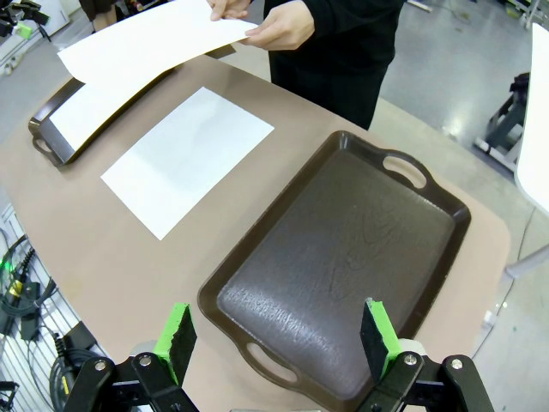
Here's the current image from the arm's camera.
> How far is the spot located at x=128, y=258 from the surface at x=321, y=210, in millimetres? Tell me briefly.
I'd say 299 mm.
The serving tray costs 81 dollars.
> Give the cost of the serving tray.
The serving tray costs 81 dollars.
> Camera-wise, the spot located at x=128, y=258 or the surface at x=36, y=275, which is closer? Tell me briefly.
I'd say the spot located at x=128, y=258.
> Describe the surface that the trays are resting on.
They are resting on a plain tan tabletop with rounded corners.
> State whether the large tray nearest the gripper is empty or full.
The large tray is empty.
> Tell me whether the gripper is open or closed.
The gripper is open, with its green-edged fingers spread apart.
